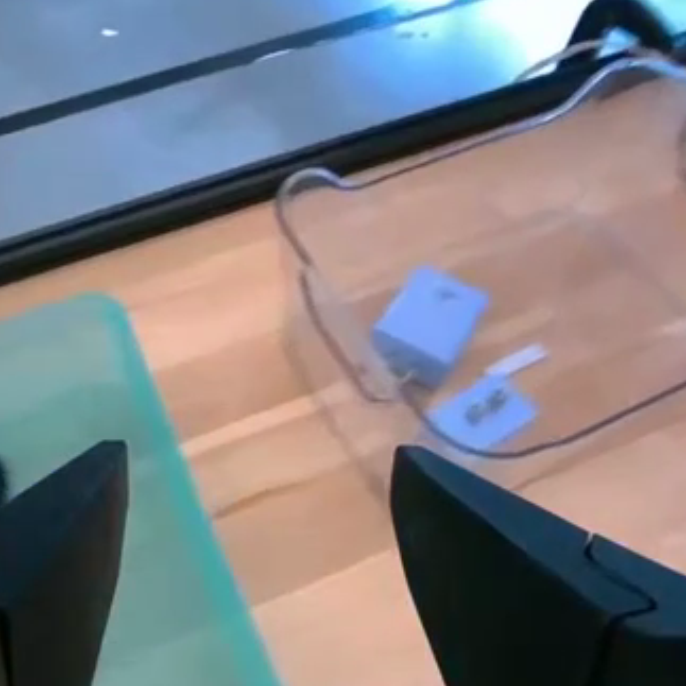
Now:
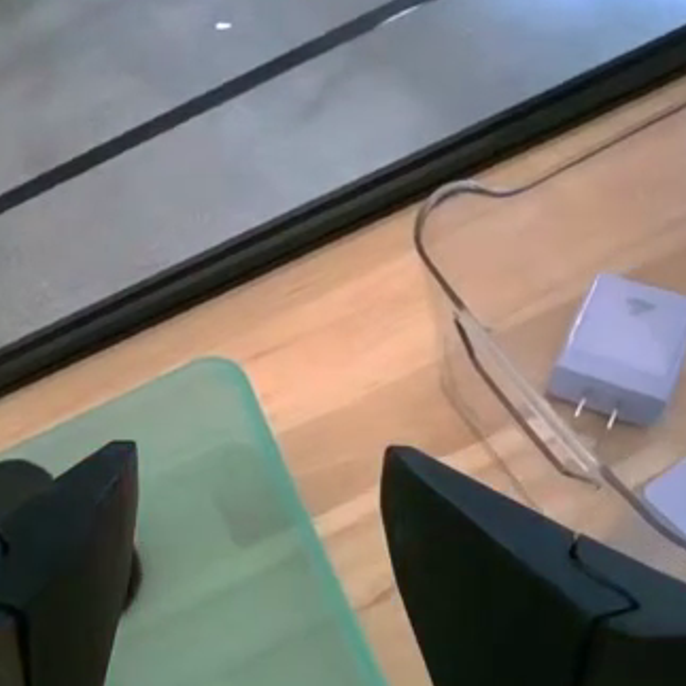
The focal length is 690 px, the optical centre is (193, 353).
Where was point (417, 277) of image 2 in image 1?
[273, 257]
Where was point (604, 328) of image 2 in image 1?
[416, 306]
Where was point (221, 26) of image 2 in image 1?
[108, 32]
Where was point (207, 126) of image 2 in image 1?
[81, 125]
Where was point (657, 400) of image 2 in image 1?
[444, 365]
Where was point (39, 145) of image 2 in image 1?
out of view
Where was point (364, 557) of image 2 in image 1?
[211, 479]
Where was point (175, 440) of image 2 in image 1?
[53, 368]
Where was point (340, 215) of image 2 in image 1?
[214, 197]
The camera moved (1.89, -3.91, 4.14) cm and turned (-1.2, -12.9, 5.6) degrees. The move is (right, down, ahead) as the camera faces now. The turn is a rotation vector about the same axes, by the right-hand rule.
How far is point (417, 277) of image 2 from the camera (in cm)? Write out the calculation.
Same point in image 1: (273, 257)
Lens distortion: small
Corrected for the turn = (273, 257) rotated by (1.2, 12.9, -5.6) degrees = (426, 221)
Parallax in y = 221 - 277 = -56 px
Pixels from centre = 221 - 353 = -132 px
Depth = (focal length × move down - pixels from centre × move ahead) / parallax = (690 × (-3.91) - (-132) × 4.14) / (-56) = (-2697.9 - (-546.48)) / (-56) = -2151.42 / (-56) = 38.4 cm
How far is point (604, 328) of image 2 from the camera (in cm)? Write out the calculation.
Same point in image 1: (416, 306)
Lens distortion: small
Corrected for the turn = (416, 306) rotated by (1.2, 12.9, -5.6) degrees = (598, 254)
Parallax in y = 254 - 328 = -74 px
Pixels from centre = 254 - 353 = -99 px
Depth = (focal length × move down - pixels from centre × move ahead) / parallax = (690 × (-3.91) - (-99) × 4.14) / (-74) = (-2697.9 - (-409.86)) / (-74) = -2288.04 / (-74) = 30.9 cm
